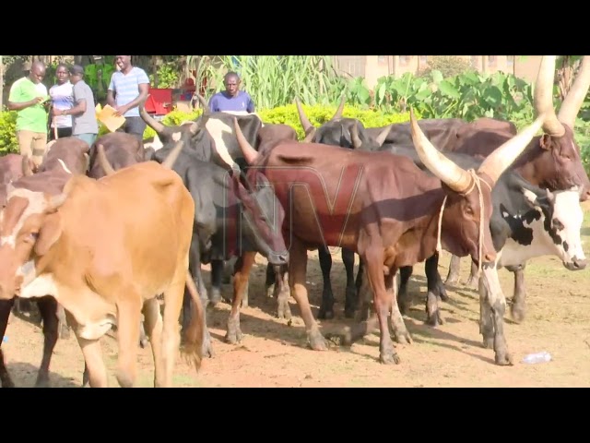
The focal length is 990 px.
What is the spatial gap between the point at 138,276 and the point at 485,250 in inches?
113

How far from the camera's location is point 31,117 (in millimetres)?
12031

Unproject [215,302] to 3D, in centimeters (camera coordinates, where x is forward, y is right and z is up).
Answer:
(947, -76, -77)

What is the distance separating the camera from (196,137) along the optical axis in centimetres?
945

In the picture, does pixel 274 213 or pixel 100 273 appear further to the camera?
pixel 274 213

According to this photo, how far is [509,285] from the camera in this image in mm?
10875

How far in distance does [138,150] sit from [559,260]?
5.48 meters

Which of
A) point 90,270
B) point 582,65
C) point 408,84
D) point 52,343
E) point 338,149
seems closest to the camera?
point 90,270

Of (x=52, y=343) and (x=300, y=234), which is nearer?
(x=52, y=343)

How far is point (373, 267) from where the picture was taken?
795 centimetres

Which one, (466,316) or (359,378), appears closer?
(359,378)

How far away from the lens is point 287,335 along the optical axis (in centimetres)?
896

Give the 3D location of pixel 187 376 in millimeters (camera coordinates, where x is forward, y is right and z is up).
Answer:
(7461, -807, -1160)

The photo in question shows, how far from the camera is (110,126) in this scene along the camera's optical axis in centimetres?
1095

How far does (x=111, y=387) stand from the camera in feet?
21.0

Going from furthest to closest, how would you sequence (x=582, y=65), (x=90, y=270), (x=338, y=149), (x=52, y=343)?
(x=582, y=65) → (x=338, y=149) → (x=52, y=343) → (x=90, y=270)

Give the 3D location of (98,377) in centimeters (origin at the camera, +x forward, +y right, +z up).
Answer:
(585, -116, -92)

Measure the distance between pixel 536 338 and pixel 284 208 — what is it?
250 cm

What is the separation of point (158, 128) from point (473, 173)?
3.14 meters

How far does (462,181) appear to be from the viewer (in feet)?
24.6

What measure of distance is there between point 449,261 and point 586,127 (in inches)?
253

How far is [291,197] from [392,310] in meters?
1.32

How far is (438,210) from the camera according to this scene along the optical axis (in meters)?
7.83
